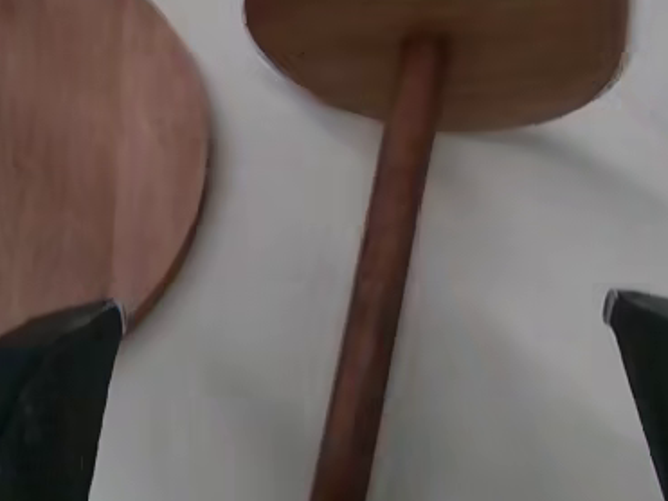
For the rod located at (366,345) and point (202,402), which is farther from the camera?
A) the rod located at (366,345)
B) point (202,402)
B)
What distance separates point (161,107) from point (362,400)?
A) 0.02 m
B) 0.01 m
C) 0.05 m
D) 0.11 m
D)
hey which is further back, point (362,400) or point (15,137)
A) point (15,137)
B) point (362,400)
A)
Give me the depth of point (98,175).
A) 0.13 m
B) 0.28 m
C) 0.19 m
C)
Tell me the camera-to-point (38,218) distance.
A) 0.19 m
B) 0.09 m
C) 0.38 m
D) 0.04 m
A)
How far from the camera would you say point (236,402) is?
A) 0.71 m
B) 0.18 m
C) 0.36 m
B)
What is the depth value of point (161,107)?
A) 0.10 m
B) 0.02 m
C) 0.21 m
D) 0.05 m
C)
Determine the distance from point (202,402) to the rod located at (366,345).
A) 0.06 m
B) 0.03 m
A)
